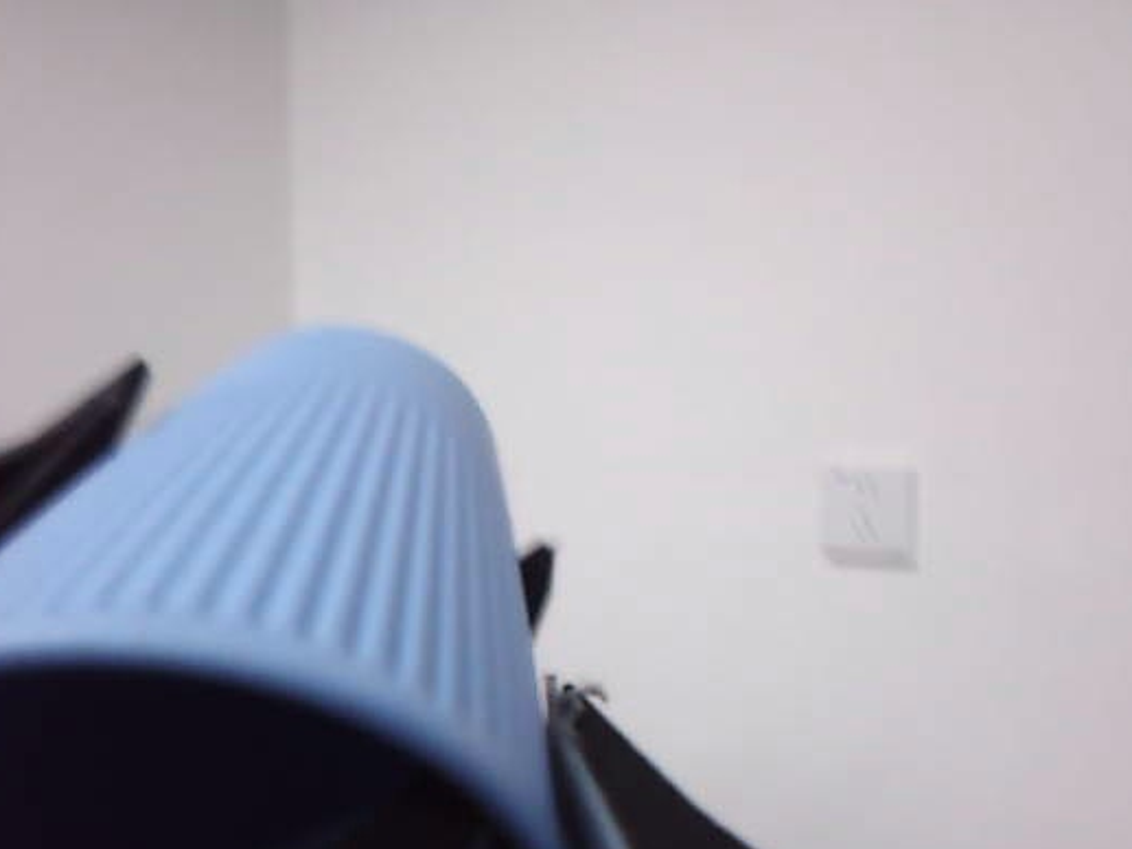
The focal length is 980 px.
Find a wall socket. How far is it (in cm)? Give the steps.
Location: (868, 515)
Opposite edges: (869, 467), (869, 567)
Apparent size = 567 - 467 = 100 px
True size ~ 9.4 cm
Distance from the camera = focal length * true size / apparent size = 980 * 9.4 / 100 = 92.1 cm
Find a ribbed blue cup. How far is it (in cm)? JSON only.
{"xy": [292, 548], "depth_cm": 9.7}
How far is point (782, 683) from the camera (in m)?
0.98
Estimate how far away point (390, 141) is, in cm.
111.3
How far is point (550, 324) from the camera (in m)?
1.06
